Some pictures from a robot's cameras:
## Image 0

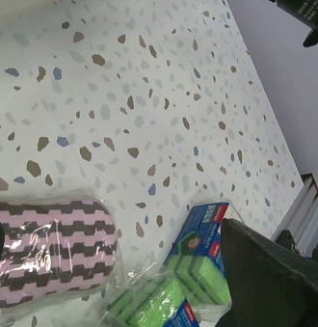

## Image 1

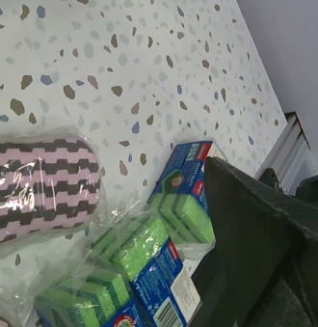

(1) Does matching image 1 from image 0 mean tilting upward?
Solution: No
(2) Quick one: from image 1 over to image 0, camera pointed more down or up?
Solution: Up
